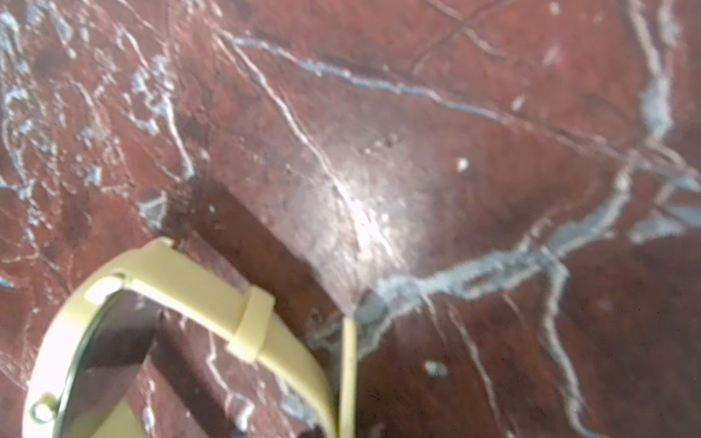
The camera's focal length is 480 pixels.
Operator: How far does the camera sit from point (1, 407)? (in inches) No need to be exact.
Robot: 6 in or so.
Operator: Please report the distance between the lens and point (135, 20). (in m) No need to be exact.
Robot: I'd estimate 0.09 m.
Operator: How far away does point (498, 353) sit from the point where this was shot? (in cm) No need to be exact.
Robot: That's 9 cm.
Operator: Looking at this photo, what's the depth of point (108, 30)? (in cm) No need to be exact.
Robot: Roughly 10 cm.
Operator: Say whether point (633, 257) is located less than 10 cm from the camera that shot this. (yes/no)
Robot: Yes.
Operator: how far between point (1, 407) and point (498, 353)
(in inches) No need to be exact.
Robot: Roughly 6 in.
